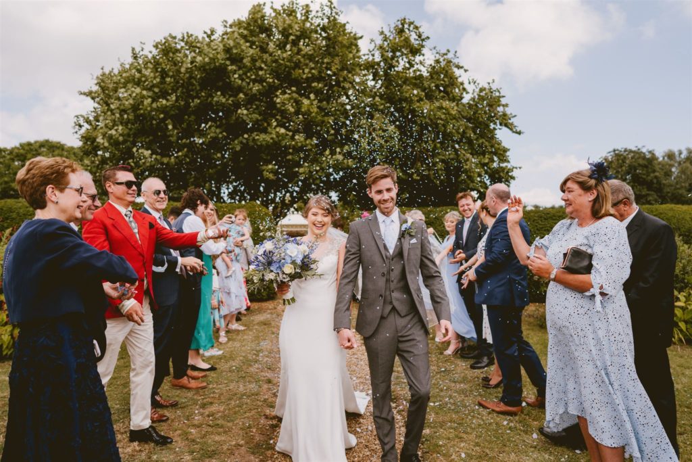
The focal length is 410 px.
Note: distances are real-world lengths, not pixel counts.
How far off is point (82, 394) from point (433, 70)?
20726mm

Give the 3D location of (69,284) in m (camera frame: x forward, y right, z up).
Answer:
(2.58, -1.75, -0.34)

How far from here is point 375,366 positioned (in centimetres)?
381

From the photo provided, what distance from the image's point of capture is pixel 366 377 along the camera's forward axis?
670cm

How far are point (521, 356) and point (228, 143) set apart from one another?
1668 cm

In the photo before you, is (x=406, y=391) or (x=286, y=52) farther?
(x=286, y=52)

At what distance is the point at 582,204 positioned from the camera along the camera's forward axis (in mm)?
3387

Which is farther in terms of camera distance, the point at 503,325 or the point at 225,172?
the point at 225,172

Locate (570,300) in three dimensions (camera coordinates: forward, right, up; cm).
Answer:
(336, 185, -57)

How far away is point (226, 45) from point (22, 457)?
1732cm

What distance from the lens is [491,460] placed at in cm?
409

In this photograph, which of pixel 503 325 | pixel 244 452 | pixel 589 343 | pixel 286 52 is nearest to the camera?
pixel 589 343

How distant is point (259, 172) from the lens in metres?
19.9

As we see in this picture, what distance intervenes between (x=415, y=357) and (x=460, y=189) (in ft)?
57.3

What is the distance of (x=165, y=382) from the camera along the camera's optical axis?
248 inches

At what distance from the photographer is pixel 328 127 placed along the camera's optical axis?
17.5 metres

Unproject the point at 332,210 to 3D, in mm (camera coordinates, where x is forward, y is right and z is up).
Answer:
(4820, -156, 248)

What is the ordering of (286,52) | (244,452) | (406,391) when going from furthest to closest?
1. (286,52)
2. (406,391)
3. (244,452)

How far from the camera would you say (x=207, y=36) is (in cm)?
1864

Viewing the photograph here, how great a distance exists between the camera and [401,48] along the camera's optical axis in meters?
19.6

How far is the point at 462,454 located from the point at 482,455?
7.7 inches

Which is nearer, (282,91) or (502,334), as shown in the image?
(502,334)

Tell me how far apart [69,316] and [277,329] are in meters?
7.40
